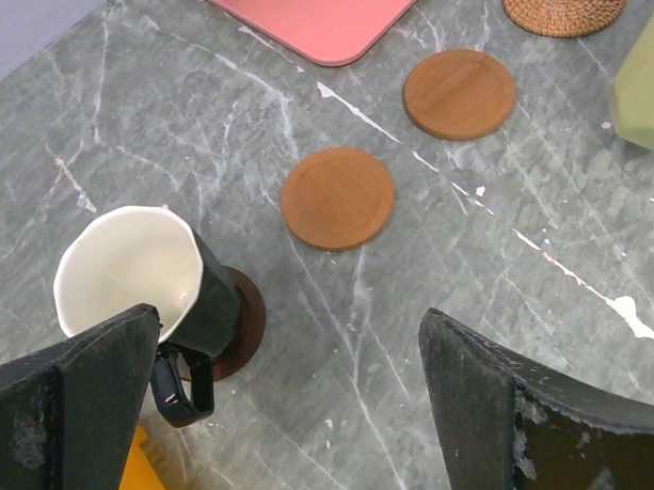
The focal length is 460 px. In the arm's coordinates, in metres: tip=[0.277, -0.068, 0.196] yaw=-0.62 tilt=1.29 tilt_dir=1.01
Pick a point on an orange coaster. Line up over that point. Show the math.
Orange coaster: at (458, 88)
Spot straight below the gripper: (346, 388)
Error right in the image ≈ 0.100 m
Error up in the image ≈ 0.241 m
Image right, in the arm's axes = (cos(yaw), sin(yaw)) = (cos(-0.62), sin(-0.62)) = (0.814, -0.581)
Image up, in the arm's axes = (-sin(yaw), cos(yaw)) = (0.581, 0.814)
Move = error right * image right + error up * image up = 0.100 * (0.814, -0.581) + 0.241 * (0.581, 0.814) = (0.221, 0.138) m
Target = tip + move = (0.277, -0.068) + (0.221, 0.138) = (0.498, 0.070) m
Distance to move = sqrt(0.221^2 + 0.138^2) = 0.261 m
Lined up already (within 0.02 m)? 0.261 >= 0.02, so no
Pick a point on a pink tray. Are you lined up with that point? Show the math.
Pink tray: at (330, 29)
Spot straight below the gripper: (346, 388)
Error right in the image ≈ -0.008 m
Error up in the image ≈ 0.327 m
Image right, in the arm's axes = (cos(yaw), sin(yaw)) = (cos(-0.62), sin(-0.62)) = (0.814, -0.581)
Image up, in the arm's axes = (-sin(yaw), cos(yaw)) = (0.581, 0.814)
Move = error right * image right + error up * image up = -0.008 * (0.814, -0.581) + 0.327 * (0.581, 0.814) = (0.183, 0.271) m
Target = tip + move = (0.277, -0.068) + (0.183, 0.271) = (0.460, 0.203) m
Distance to move = sqrt(0.183^2 + 0.271^2) = 0.327 m
Lined up (within 0.02 m)? 0.327 >= 0.02, so no
